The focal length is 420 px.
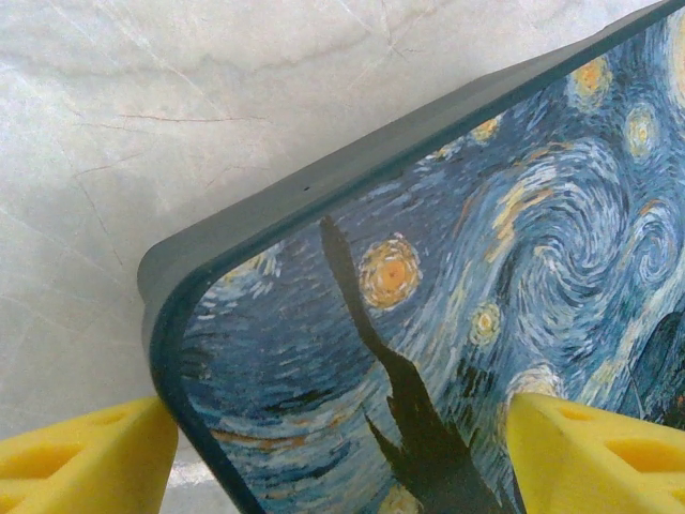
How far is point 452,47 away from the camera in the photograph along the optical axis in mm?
169

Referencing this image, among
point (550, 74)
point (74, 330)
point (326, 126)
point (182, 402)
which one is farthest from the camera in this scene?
point (326, 126)

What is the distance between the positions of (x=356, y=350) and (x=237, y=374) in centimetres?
2.2

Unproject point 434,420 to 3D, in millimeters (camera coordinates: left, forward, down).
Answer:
(-21, 88, 34)

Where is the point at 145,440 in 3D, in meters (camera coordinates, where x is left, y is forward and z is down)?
(0.037, 0.080, 0.035)

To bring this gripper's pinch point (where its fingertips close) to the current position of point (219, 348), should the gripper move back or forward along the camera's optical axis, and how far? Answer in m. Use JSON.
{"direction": "back", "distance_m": 0.024}

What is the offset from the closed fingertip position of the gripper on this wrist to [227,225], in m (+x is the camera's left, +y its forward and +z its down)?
(0.032, 0.028, -0.045)

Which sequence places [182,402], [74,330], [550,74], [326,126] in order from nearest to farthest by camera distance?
[182,402], [550,74], [74,330], [326,126]

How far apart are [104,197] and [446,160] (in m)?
0.09

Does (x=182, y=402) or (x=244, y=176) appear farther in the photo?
(x=244, y=176)

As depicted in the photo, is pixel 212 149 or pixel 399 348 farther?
pixel 212 149

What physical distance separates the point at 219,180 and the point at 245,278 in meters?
0.07

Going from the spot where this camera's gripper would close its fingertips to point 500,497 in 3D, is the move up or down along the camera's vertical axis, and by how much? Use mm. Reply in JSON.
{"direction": "down", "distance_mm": 22}

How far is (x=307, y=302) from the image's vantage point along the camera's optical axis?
0.243 ft

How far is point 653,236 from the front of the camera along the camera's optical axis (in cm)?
11.3

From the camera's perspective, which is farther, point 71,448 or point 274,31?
point 274,31

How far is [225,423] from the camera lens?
0.231ft

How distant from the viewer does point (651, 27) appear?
0.334 ft

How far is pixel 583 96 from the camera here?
9.3cm

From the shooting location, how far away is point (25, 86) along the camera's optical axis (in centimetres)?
10.4

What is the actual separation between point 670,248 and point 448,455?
87 millimetres

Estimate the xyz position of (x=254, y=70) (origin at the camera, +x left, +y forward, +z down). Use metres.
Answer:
(0.026, 0.131, -0.059)

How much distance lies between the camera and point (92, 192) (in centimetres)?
11.3

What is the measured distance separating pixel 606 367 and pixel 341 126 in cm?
10.9

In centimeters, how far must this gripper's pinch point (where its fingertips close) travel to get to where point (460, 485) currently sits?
3.1

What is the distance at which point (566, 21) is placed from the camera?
0.662 ft

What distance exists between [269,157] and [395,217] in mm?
71
